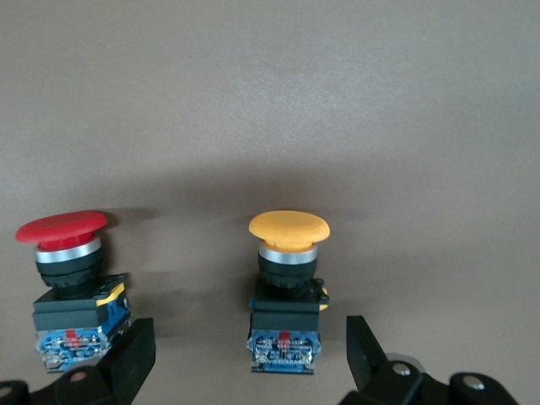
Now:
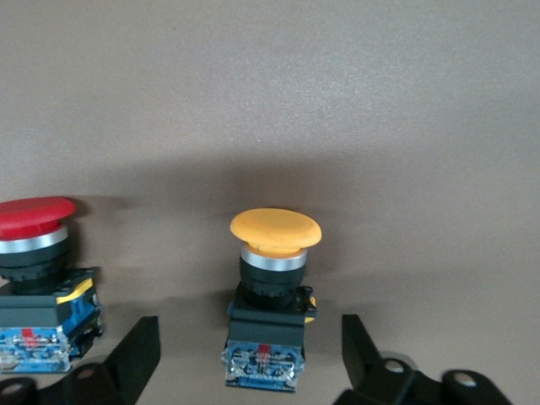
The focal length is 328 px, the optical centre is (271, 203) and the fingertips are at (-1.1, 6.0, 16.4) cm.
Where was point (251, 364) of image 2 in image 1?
[273, 350]
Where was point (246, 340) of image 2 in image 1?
[268, 329]
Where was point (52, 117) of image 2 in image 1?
[82, 140]
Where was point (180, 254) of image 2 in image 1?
[203, 256]
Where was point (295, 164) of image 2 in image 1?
[302, 170]
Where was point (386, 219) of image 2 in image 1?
[386, 214]
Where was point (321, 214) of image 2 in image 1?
[328, 213]
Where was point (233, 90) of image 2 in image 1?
[243, 107]
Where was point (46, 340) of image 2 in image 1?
[88, 340]
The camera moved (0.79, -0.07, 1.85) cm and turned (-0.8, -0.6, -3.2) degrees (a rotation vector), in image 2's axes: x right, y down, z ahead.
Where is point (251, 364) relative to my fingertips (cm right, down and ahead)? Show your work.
Same point in image 1: (273, 350)
Lens distortion: small
With the camera's turn undone = (273, 350) rotated by (0.8, 0.6, 3.2) degrees = (268, 345)
Disparity in y = 345 - 364 = -19 px
Pixels from centre = 345 - 203 = 142 px
Depth = (focal length * move down - pixels from centre * move ahead) / disparity = (328 * (-0.07) - 142 * 1.85) / (-19) = (-22.96 - 262.7) / (-19) = -285.66 / (-19) = 15.0 cm
Right of the camera = (x - centre x) * depth / focal length = (251 - 271) * 15.0 / 328 = -0.9 cm
Down from the camera = (y - centre y) * depth / focal length = (364 - 203) * 15.0 / 328 = 7.4 cm
From the fingertips = (right, down, depth) - fingertips = (-0.9, 7.4, 15.0) - (-1.1, 6.0, 16.4) = (0.2, 1.4, -1.4) cm
Between the fingers? maybe
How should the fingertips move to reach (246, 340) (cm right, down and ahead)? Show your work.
Same point in image 1: (268, 329)
Lens distortion: small
With the camera's turn undone = (268, 329) rotated by (0.8, 0.6, 3.2) degrees = (265, 323)
Disparity in x = 265 - 246 = 19 px
Pixels from centre = 265 - 271 = -6 px
Depth = (focal length * move right - pixels from centre * move ahead) / disparity = (328 * 0.79 - (-6) * 1.85) / 19 = (259.12 - (-11.1)) / 19 = 270.22 / 19 = 14.2 cm
Right of the camera = (x - centre x) * depth / focal length = (246 - 271) * 14.2 / 328 = -1.1 cm
Down from the camera = (y - centre y) * depth / focal length = (340 - 203) * 14.2 / 328 = 5.9 cm
From the fingertips = (right, down, depth) - fingertips = (-1.1, 5.9, 14.2) - (-1.1, 6.0, 16.4) = (0.0, -0.1, -2.2) cm
Between the fingers? yes
